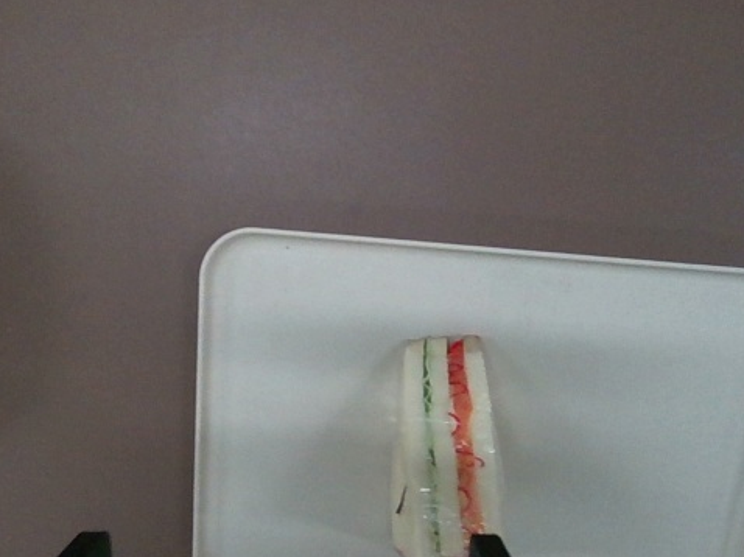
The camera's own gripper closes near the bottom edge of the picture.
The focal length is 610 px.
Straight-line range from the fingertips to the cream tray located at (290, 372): 9.5 inches.
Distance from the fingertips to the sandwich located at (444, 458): 7.5 inches.
